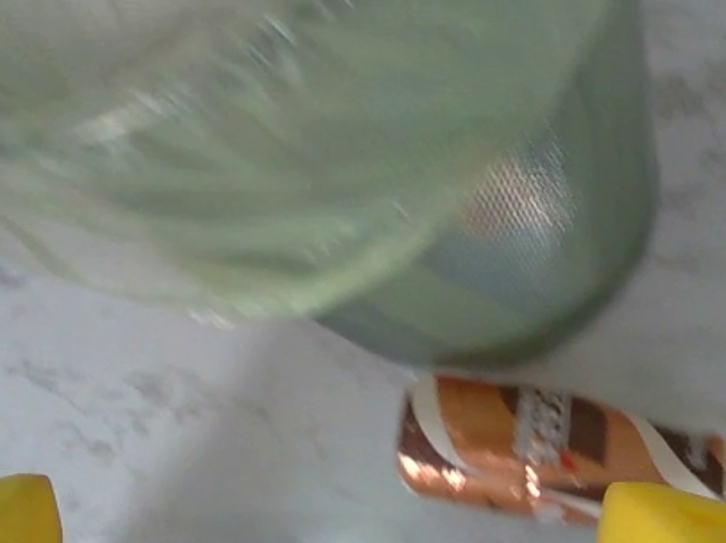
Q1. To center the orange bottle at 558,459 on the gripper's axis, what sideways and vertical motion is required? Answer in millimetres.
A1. 96 millimetres to the right / 134 millimetres down

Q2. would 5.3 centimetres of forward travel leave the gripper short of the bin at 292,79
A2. Yes

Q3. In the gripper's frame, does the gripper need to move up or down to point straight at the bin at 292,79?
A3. Up

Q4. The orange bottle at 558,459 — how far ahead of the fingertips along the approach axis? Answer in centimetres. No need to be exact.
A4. About 16 centimetres

